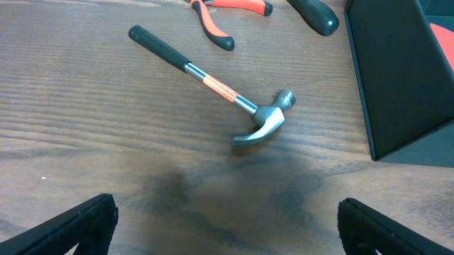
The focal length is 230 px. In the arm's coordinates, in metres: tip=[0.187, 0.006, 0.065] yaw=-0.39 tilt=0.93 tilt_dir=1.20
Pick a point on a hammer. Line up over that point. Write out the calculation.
Hammer: at (267, 115)
Going straight down, the gripper lands at: (228, 224)
Offset right in the picture ≈ 0.030 m
Offset up in the picture ≈ 0.079 m
Picture right, in the arm's axes = (cos(yaw), sin(yaw)) = (cos(-0.39), sin(-0.39)) = (0.925, -0.380)
Picture up, in the arm's axes = (-sin(yaw), cos(yaw)) = (0.380, 0.925)
Move = offset right × picture right + offset up × picture up = 0.030 × (0.925, -0.380) + 0.079 × (0.380, 0.925) = (0.058, 0.062) m
Target = tip + move = (0.187, 0.006) + (0.058, 0.062) = (0.245, 0.068) m
Length of the move = √(0.058² + 0.062²) = 0.085 m
Lined up to begin with (within 0.02 m)? 0.085 ≥ 0.02, so no
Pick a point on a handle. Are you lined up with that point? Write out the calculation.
Handle: at (140, 35)
Going straight down, the gripper lands at: (228, 224)
Offset right in the picture ≈ -0.091 m
Offset up in the picture ≈ 0.177 m
Picture right, in the arm's axes = (cos(yaw), sin(yaw)) = (cos(-0.39), sin(-0.39)) = (0.925, -0.380)
Picture up, in the arm's axes = (-sin(yaw), cos(yaw)) = (0.380, 0.925)
Move = offset right × picture right + offset up × picture up = -0.091 × (0.925, -0.380) + 0.177 × (0.380, 0.925) = (-0.017, 0.198) m
Target = tip + move = (0.187, 0.006) + (-0.017, 0.198) = (0.170, 0.204) m
Length of the move = √((-0.017)² + 0.198²) = 0.199 m
Lined up (within 0.02 m)? 0.199 ≥ 0.02, so no
